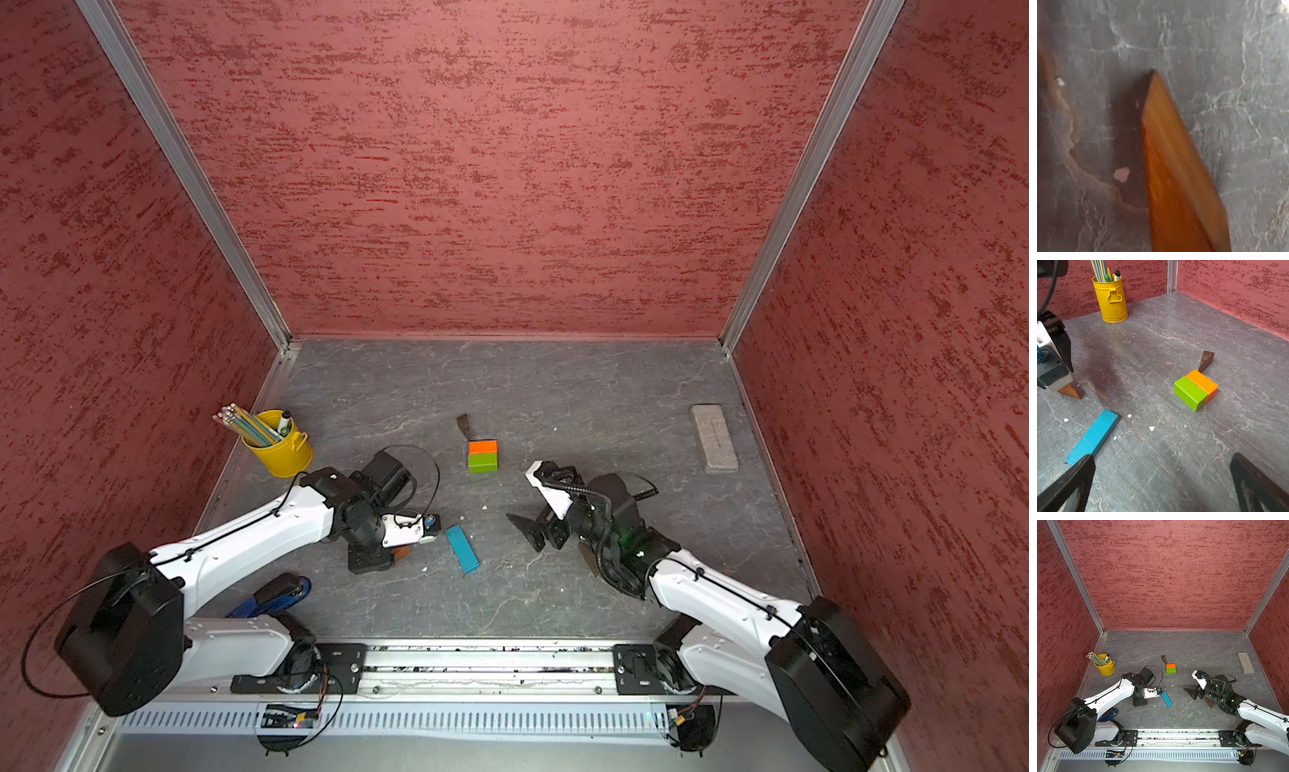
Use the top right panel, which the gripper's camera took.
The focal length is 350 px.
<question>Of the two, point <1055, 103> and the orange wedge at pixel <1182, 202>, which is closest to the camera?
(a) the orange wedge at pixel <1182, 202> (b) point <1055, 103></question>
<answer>a</answer>
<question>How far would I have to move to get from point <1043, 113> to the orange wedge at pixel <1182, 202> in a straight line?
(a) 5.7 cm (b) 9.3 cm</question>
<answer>a</answer>
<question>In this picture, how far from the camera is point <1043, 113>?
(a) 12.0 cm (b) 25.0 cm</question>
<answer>a</answer>
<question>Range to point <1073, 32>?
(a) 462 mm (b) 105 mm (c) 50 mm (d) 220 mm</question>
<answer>b</answer>
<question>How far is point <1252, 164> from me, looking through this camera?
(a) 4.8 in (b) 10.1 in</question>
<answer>a</answer>
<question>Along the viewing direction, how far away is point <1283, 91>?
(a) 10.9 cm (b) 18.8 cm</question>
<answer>a</answer>
